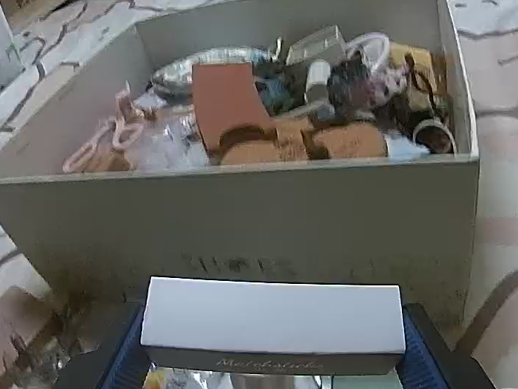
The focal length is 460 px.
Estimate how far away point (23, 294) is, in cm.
31.2
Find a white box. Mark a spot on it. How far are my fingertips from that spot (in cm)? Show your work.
Where the fingertips would meet: pixel (278, 320), depth ≈ 12.9 cm
White box: pixel (205, 325), depth ≈ 10.4 cm
Forward = object depth - fingertip depth = 10.4 - 12.9 = -2.5 cm
Right of the fingertips ≈ -1.7 cm
Down from the fingertips ≈ -0.6 cm
Total distance = sqrt(forward^2 + right^2 + down^2) = sqrt((-2.5)^2 + (-1.7)^2 + (-0.6)^2) = 3.1 cm
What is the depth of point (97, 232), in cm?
25.2
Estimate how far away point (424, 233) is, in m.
0.194
